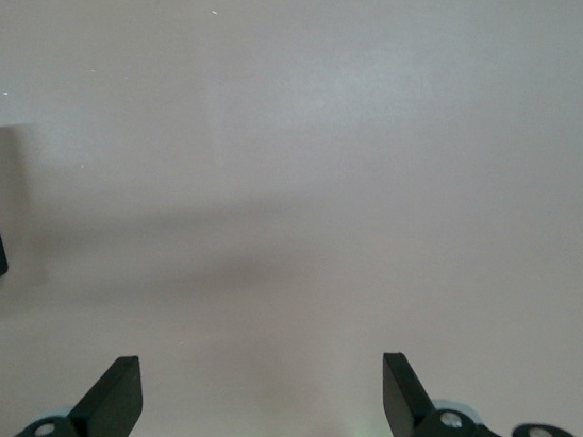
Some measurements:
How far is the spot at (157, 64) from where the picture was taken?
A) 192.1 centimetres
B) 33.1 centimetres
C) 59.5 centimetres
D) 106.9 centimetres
C)
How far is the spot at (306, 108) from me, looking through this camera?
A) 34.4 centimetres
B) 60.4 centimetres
B)
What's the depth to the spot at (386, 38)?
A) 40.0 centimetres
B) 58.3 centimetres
B)
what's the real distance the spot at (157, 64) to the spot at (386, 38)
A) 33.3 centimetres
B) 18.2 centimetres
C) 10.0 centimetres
A)
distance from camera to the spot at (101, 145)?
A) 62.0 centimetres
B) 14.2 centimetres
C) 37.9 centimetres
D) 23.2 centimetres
A)
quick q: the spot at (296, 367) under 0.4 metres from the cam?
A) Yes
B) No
B)
